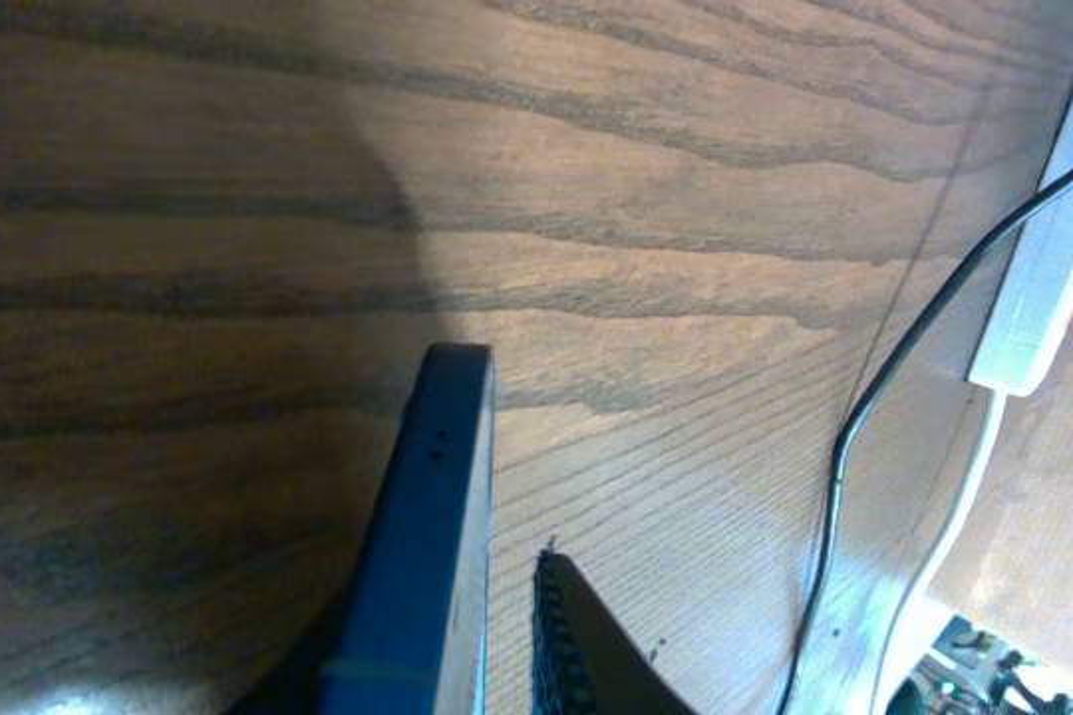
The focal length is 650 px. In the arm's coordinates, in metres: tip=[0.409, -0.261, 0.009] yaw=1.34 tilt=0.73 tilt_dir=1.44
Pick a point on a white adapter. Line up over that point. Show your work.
White adapter: pixel (1062, 237)
Where the gripper would land: (409, 539)
Error right in the image ≈ 0.357 m
Error up in the image ≈ 0.009 m
Image right, in the arm's axes = (cos(yaw), sin(yaw)) = (cos(1.34), sin(1.34)) = (0.229, 0.973)
Image up, in the arm's axes = (-sin(yaw), cos(yaw)) = (-0.973, 0.229)
Move = error right * image right + error up * image up = 0.357 * (0.229, 0.973) + 0.009 * (-0.973, 0.229) = (0.073, 0.349) m
Goal = tip + move = (0.409, -0.261) + (0.073, 0.349) = (0.482, 0.088) m
Distance to move = sqrt(0.073^2 + 0.349^2) = 0.357 m
Lined up before moving (within 0.02 m)? 0.357 >= 0.02, so no
